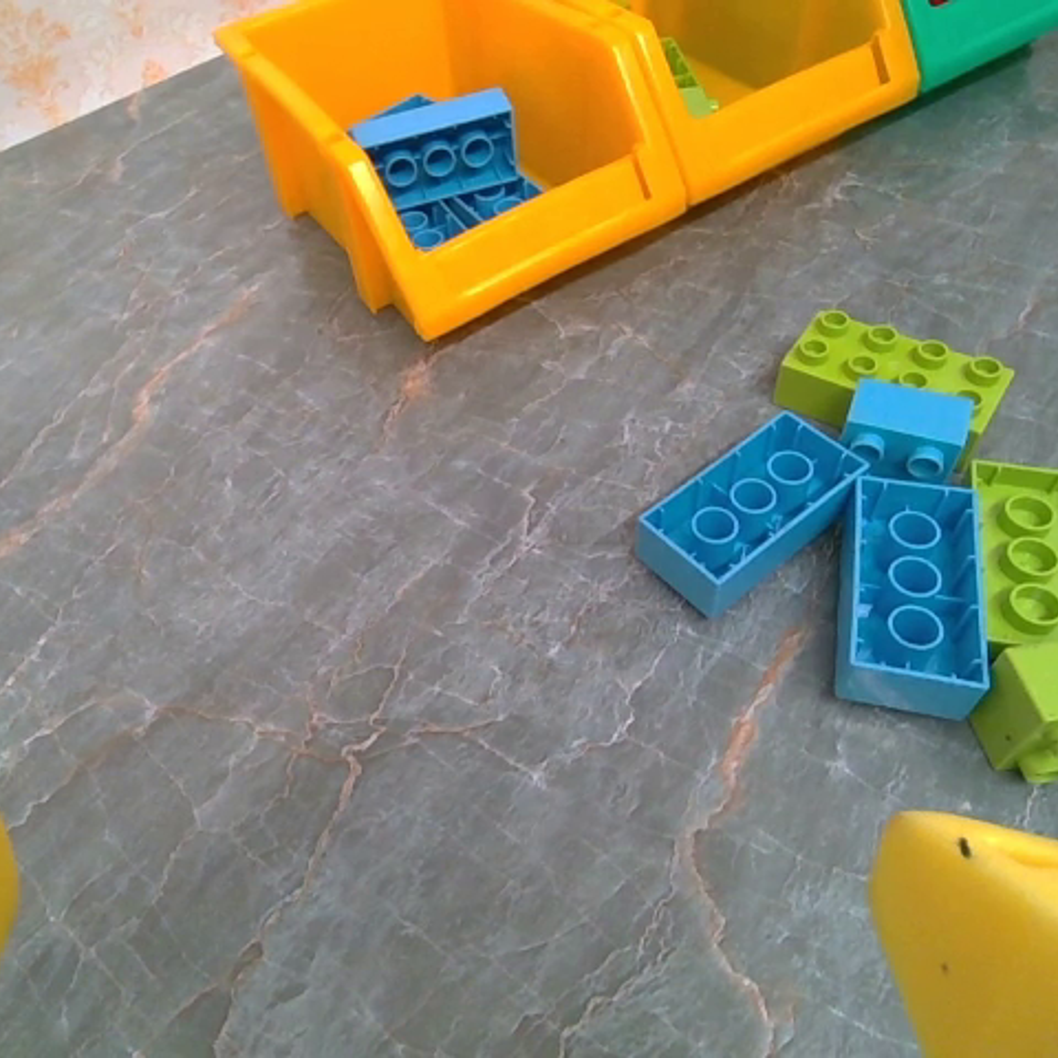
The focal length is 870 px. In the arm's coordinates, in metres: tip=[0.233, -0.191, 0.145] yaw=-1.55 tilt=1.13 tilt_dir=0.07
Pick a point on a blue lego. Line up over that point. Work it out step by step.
Blue lego: at (772, 494)
Spot straight below the gripper: (516, 1046)
Offset right in the picture ≈ 0.086 m
Offset up in the picture ≈ 0.136 m
Picture right, in the arm's axes = (cos(yaw), sin(yaw)) = (cos(-1.55), sin(-1.55)) = (0.021, -1.000)
Picture up, in the arm's axes = (-sin(yaw), cos(yaw)) = (1.000, 0.021)
Move = offset right * picture right + offset up * picture up = 0.086 * (0.021, -1.000) + 0.136 * (1.000, 0.021) = (0.138, -0.083) m
New position = tip + move = (0.233, -0.191) + (0.138, -0.083) = (0.371, -0.274) m
Length of the move = sqrt(0.138^2 + (-0.083)^2) = 0.161 m
Lined up to begin with (within 0.02 m)? 0.161 >= 0.02, so no
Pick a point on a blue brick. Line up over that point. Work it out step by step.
Blue brick: at (909, 430)
Spot straight below the gripper: (516, 1046)
Offset right in the picture ≈ 0.125 m
Offset up in the picture ≈ 0.147 m
Picture right, in the arm's axes = (cos(yaw), sin(yaw)) = (cos(-1.55), sin(-1.55)) = (0.021, -1.000)
Picture up, in the arm's axes = (-sin(yaw), cos(yaw)) = (1.000, 0.021)
Move = offset right * picture right + offset up * picture up = 0.125 * (0.021, -1.000) + 0.147 * (1.000, 0.021) = (0.150, -0.122) m
New position = tip + move = (0.233, -0.191) + (0.150, -0.122) = (0.383, -0.313) m
Length of the move = sqrt(0.150^2 + (-0.122)^2) = 0.193 m
Lined up to begin with (within 0.02 m)? 0.193 >= 0.02, so no
